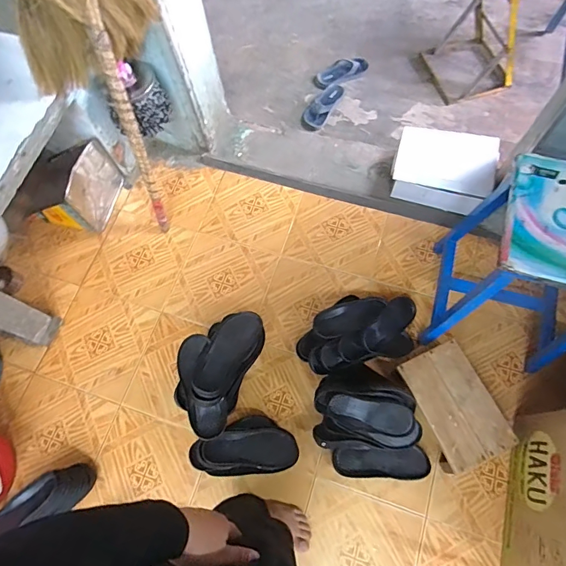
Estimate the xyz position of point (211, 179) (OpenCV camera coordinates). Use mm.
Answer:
(-254, -369, 1457)

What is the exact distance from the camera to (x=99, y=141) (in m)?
1.314

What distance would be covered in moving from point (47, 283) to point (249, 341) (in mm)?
748

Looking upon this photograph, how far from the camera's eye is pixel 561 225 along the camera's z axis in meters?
0.770

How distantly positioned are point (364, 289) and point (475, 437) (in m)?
0.503

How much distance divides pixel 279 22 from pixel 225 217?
1.110 meters

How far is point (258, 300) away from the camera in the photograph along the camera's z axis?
1294mm

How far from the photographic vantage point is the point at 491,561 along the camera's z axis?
1015 millimetres

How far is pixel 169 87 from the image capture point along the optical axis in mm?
1220

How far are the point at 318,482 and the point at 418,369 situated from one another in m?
0.406

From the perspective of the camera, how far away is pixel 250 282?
1.318 meters

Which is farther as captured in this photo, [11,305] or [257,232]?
[257,232]

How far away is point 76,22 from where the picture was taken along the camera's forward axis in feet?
3.067

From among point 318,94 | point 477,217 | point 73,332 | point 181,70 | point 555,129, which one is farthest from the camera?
point 318,94

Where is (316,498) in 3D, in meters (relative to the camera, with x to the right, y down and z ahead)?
(0.088, 0.575, 1.091)

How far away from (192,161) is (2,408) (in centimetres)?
99.4

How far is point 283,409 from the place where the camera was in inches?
46.18

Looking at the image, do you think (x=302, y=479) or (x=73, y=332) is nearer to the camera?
(x=302, y=479)

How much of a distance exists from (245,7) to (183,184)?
108.8cm

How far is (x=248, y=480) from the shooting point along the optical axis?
1097 mm

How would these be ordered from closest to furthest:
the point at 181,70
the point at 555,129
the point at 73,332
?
the point at 555,129
the point at 181,70
the point at 73,332

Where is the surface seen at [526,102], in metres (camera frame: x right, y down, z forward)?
(0.987, -0.729, 1.654)

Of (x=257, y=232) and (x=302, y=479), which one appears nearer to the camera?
(x=302, y=479)
